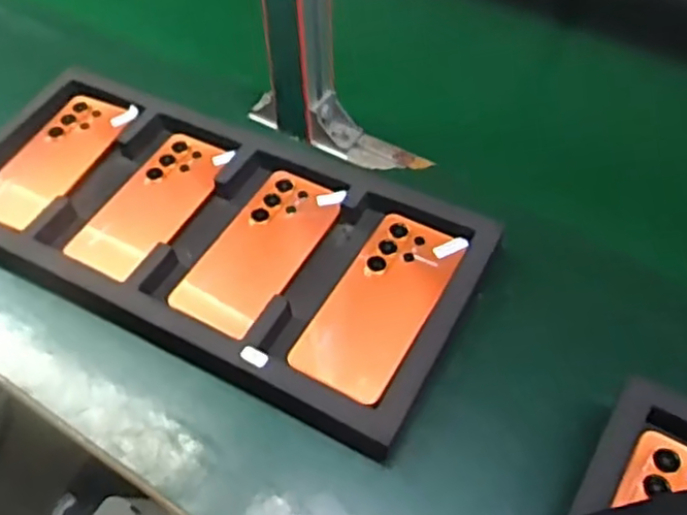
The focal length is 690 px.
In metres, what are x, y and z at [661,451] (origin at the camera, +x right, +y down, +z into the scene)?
(0.203, 0.124, 0.443)

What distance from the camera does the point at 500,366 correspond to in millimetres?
545

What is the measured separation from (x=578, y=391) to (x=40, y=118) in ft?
1.89

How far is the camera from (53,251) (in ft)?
1.91

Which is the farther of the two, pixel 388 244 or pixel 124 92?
pixel 124 92

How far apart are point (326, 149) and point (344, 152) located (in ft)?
0.06

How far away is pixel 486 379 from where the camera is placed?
53.3 cm

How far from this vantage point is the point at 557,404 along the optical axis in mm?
533

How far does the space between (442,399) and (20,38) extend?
2.252 feet

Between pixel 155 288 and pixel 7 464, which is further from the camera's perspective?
pixel 7 464

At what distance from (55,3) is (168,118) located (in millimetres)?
2282

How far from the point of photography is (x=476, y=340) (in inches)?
21.53

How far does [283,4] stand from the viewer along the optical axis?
22.90 inches

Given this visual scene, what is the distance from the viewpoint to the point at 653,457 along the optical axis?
440 millimetres

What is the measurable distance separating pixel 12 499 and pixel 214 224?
0.95 metres

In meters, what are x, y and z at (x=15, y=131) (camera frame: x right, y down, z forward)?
(-0.332, -0.128, 0.688)

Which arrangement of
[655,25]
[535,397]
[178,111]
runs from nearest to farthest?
1. [535,397]
2. [178,111]
3. [655,25]

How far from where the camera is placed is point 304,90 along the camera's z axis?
646 mm

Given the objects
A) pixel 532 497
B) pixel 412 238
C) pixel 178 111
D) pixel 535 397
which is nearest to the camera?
pixel 532 497

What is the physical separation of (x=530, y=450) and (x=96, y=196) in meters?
0.44

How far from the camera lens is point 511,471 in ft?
1.64

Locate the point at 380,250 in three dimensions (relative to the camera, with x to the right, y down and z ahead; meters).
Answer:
(0.031, -0.006, 0.583)

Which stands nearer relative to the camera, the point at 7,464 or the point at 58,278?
the point at 58,278
